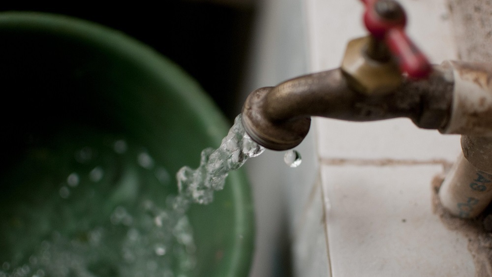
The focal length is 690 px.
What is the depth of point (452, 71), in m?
0.29
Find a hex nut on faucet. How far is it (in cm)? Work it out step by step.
Position in the image: (369, 70)
Edge pixels: (345, 51), (394, 89)
Apparent span = √((394 - 345)² + (89 - 51)²) = 62 px
Actual span ≈ 2.5 cm
Distance = focal length × actual span / apparent span = 690 × 2.5 / 62 = 27.8 cm
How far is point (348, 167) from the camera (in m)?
0.41
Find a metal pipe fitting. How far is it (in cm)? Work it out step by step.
Position in the image: (341, 103)
Edge pixels: (242, 116), (450, 94)
Apparent span = √((450 - 242)² + (116 - 94)²) = 209 px
Actual span ≈ 9.0 cm
Distance = focal length × actual span / apparent span = 690 × 9.0 / 209 = 29.7 cm
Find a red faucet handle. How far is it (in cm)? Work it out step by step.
Position in the image: (408, 54)
Edge pixels: (389, 31), (425, 77)
Apparent span = √((425 - 389)² + (77 - 31)²) = 58 px
Actual span ≈ 2.2 cm
Distance = focal length × actual span / apparent span = 690 × 2.2 / 58 = 26.2 cm
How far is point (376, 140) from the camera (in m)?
0.41
